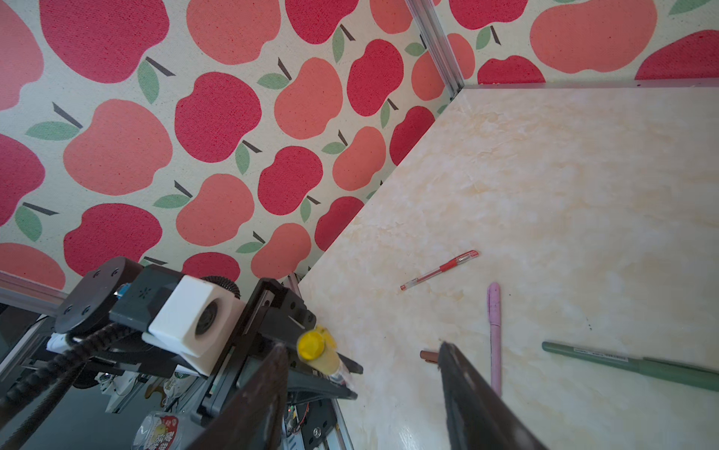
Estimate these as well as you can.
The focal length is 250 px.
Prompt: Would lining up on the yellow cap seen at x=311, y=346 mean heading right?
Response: No

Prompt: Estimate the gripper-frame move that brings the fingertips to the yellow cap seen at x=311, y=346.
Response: 2.5 centimetres to the left; 2.5 centimetres down; 2.4 centimetres forward

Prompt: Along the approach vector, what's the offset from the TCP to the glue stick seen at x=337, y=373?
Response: About 3.7 centimetres

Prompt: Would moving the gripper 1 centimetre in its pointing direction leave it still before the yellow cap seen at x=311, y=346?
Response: Yes

